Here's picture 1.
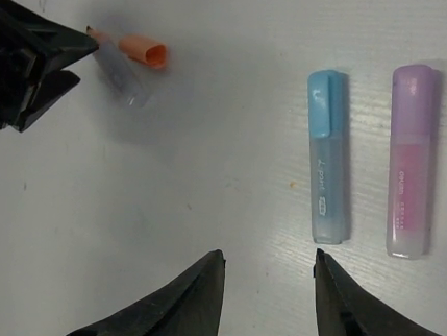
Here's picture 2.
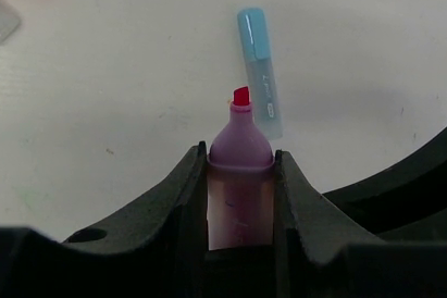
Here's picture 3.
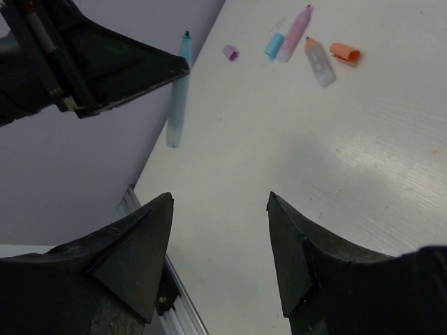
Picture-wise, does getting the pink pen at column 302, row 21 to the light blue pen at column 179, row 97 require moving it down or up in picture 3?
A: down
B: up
A
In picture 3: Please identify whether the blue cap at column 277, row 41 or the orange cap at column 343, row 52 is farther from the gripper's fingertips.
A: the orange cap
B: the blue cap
B
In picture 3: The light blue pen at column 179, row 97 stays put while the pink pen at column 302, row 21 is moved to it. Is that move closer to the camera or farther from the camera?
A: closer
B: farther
A
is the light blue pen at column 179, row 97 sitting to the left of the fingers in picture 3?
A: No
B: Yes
B
